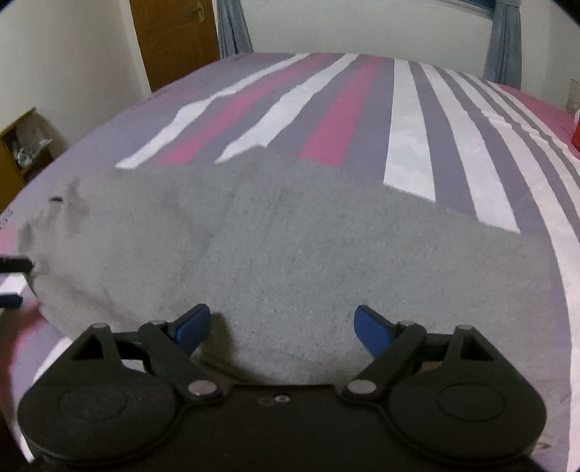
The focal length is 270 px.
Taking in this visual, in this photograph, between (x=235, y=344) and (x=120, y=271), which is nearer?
(x=235, y=344)

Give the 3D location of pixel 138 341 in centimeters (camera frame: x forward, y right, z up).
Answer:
(7.8, -5.0, -3.2)

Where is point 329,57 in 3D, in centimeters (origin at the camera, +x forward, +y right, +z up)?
(81.5, 16.5, 70.5)

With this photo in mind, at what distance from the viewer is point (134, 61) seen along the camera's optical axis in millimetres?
1750

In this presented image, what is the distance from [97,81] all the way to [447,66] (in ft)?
8.560

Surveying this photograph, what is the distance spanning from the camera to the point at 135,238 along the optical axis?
234 millimetres

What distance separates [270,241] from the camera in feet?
0.683

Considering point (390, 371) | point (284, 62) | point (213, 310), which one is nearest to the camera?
point (390, 371)

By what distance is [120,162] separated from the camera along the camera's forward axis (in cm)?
36.5

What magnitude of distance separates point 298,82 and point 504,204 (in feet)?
1.676

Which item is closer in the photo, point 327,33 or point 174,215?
point 174,215

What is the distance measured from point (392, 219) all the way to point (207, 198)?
175 millimetres

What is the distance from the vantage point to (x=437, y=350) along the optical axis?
79 millimetres

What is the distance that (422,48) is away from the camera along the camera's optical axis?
3.894 feet

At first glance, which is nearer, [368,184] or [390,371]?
[390,371]

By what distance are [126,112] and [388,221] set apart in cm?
74.7

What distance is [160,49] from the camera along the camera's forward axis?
1670mm

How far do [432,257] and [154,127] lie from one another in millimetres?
516

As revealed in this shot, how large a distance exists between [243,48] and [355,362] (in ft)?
6.588

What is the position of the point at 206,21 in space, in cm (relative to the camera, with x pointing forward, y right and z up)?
(142.8, -58.8, 169.5)

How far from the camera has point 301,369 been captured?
0.464 ft

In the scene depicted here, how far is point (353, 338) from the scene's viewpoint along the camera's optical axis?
15.2cm

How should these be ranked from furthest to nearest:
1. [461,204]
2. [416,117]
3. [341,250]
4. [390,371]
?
[416,117] → [461,204] → [341,250] → [390,371]
